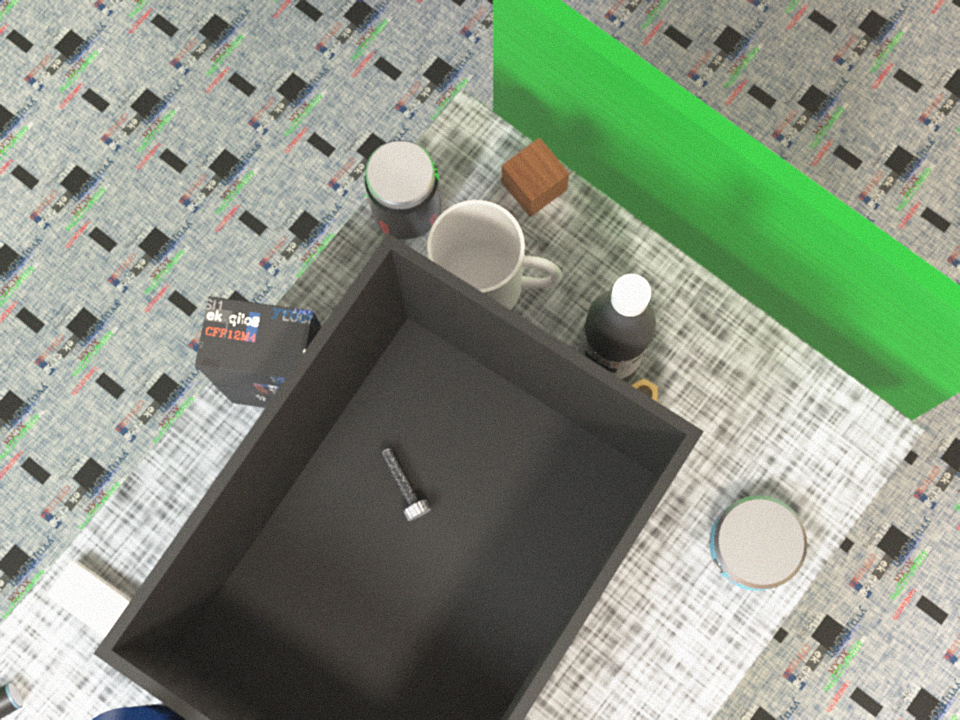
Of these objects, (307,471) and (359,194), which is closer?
(307,471)

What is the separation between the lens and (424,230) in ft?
4.27

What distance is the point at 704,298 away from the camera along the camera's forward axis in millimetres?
1301

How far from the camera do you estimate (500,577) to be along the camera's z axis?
1239mm

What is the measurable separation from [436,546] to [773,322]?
39.0cm

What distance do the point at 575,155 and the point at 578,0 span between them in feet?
3.29

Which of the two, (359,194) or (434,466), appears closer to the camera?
(434,466)

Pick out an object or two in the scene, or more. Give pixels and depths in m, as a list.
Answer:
- block [89,597]: 1.219 m
- bolt [406,489]: 1.244 m

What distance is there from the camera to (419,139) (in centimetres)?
134.1

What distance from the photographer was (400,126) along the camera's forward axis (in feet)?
7.70

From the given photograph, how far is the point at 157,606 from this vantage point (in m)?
1.07

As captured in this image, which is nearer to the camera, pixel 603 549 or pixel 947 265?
pixel 603 549

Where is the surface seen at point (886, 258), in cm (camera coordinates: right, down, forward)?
(35.9, -9.0, 118.1)

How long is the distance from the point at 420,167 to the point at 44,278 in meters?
1.27

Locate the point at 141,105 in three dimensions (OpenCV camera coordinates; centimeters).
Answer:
(-59.8, -45.0, 236.1)

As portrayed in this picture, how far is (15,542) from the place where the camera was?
2189 mm

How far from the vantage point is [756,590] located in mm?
1223

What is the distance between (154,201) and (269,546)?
1.22m
